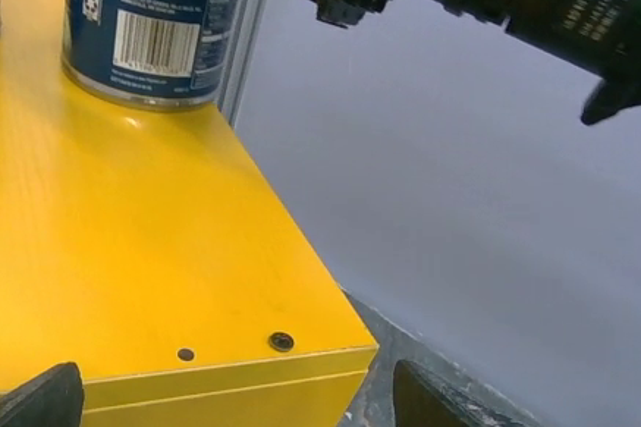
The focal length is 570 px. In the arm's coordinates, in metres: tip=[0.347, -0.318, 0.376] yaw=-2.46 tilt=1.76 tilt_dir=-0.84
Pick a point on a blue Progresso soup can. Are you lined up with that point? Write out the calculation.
Blue Progresso soup can: pixel (148, 22)
Where the gripper would land if it went straight down: (223, 409)
Offset right in the picture: about -0.047 m
Offset up in the picture: about 0.169 m
Picture right, in the arm's axes = (cos(yaw), sin(yaw)) = (cos(-2.46), sin(-2.46)) = (-0.777, -0.630)
Picture up, in the arm's axes = (-sin(yaw), cos(yaw)) = (0.630, -0.777)
Move = offset right * picture right + offset up * picture up = -0.047 * (-0.777, -0.630) + 0.169 * (0.630, -0.777) = (0.143, -0.102) m
Goal = tip + move = (0.347, -0.318) + (0.143, -0.102) = (0.490, -0.420) m
Distance to move = sqrt(0.143^2 + (-0.102)^2) = 0.176 m
Lined up (within 0.02 m)? 0.176 >= 0.02, so no
